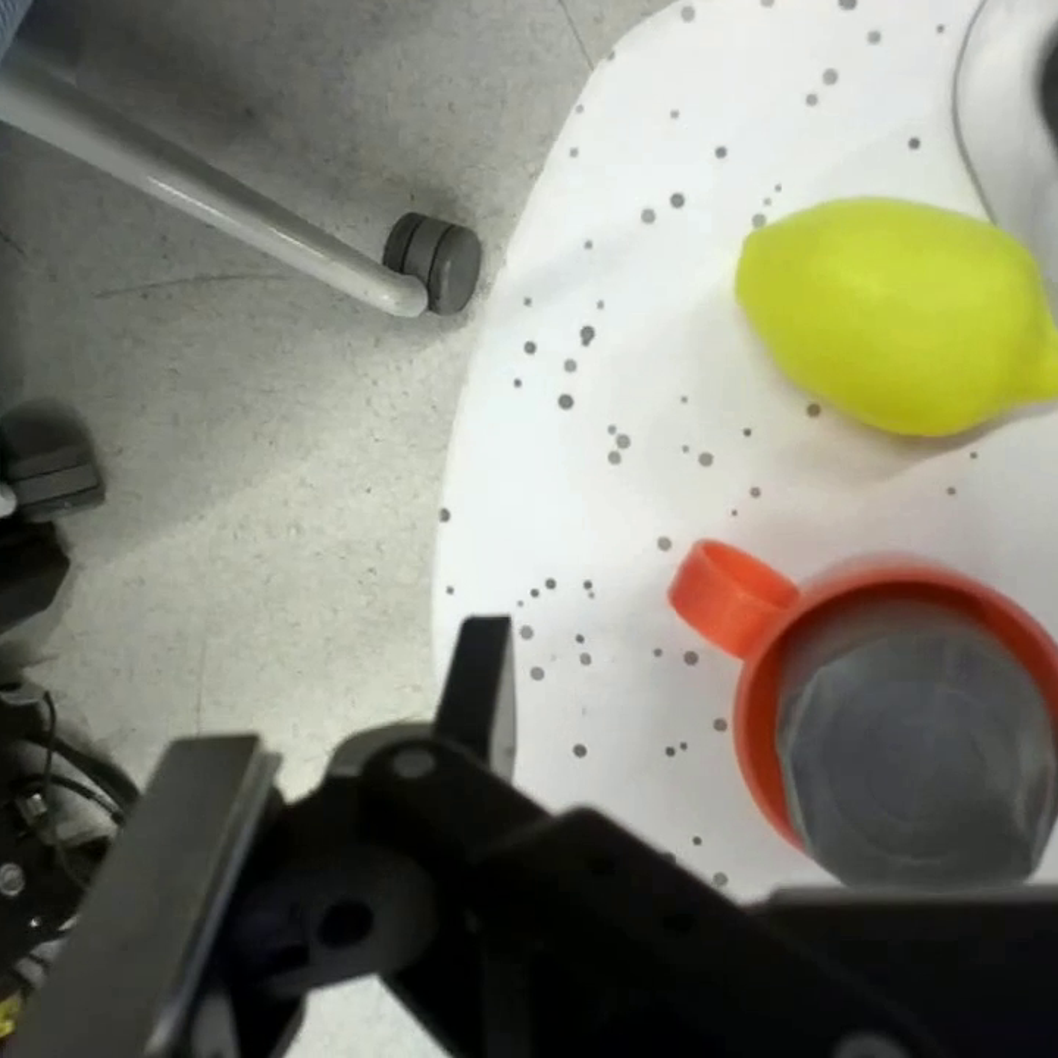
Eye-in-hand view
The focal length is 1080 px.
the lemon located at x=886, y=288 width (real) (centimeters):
4.5
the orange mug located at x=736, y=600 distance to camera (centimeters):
20.5
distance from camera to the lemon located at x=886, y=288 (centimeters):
17.5
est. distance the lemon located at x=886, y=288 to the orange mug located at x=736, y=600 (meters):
0.064
